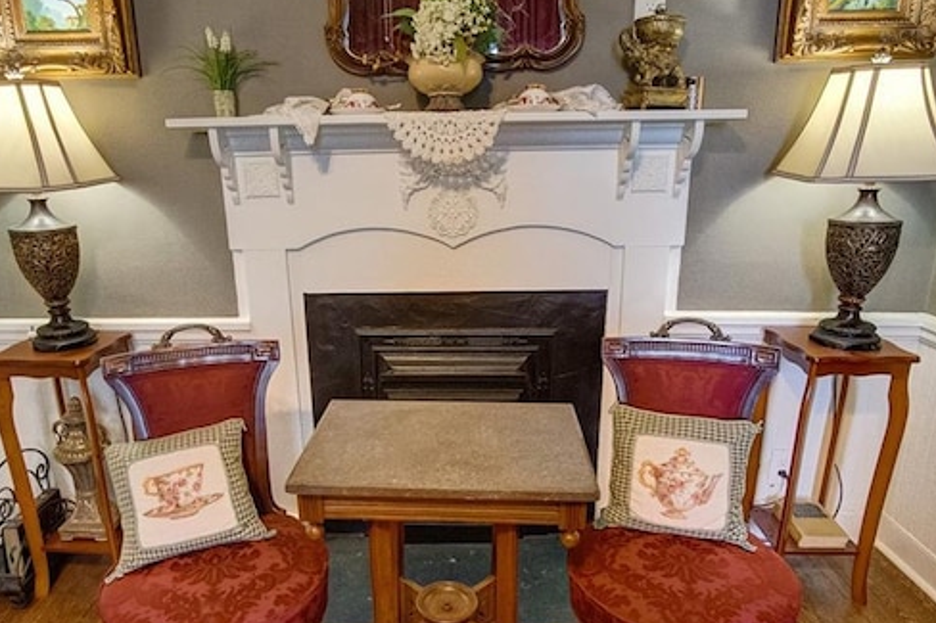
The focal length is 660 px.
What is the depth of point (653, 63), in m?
1.888
